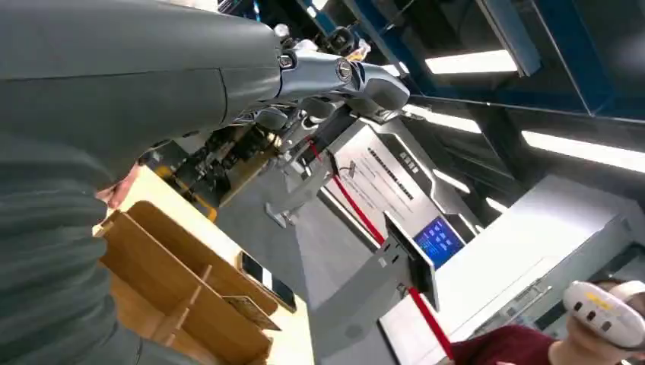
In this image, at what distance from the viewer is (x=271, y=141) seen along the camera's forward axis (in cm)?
220.4

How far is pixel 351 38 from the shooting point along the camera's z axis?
2.04m

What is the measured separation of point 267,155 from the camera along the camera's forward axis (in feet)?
7.48
